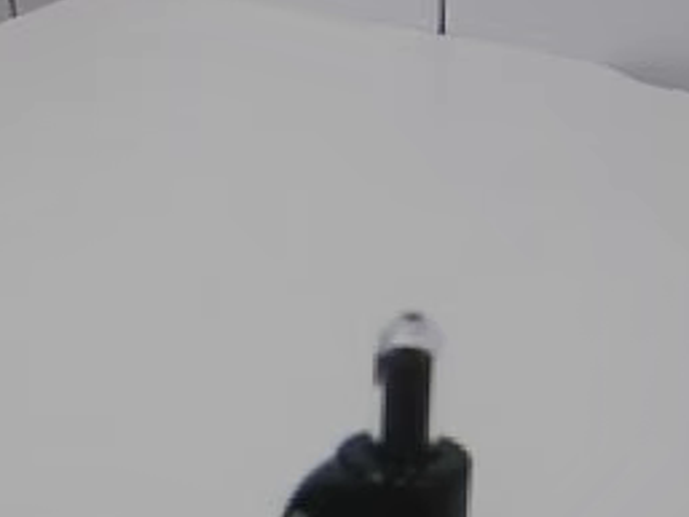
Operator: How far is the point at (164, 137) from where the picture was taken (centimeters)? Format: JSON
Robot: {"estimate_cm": 80.0}
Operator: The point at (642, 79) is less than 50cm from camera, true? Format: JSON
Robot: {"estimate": false}
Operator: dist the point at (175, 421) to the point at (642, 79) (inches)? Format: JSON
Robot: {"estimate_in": 19.3}
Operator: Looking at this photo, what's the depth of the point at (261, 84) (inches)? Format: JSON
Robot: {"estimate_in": 34.7}
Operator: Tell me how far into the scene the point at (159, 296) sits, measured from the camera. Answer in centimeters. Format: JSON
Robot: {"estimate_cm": 62.4}
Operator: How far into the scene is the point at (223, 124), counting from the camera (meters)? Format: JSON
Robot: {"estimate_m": 0.815}
